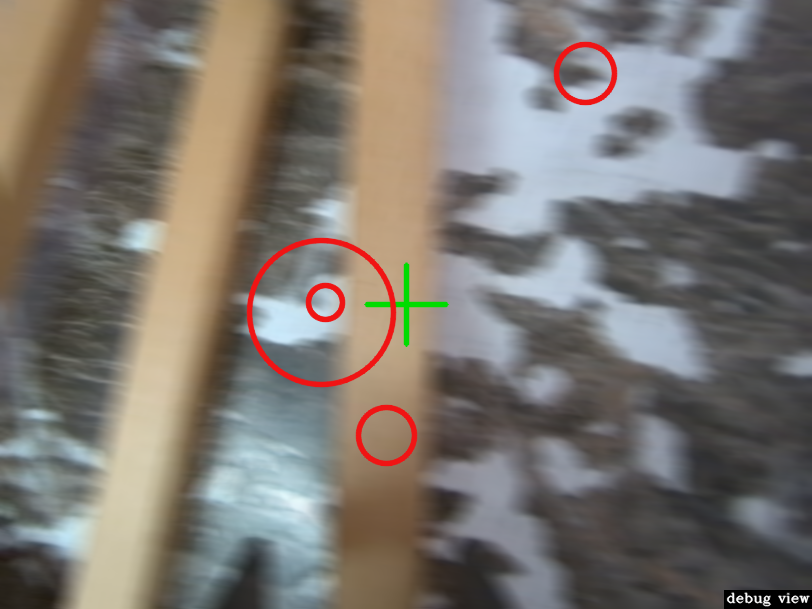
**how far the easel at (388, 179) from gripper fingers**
Something like 2.4 inches.

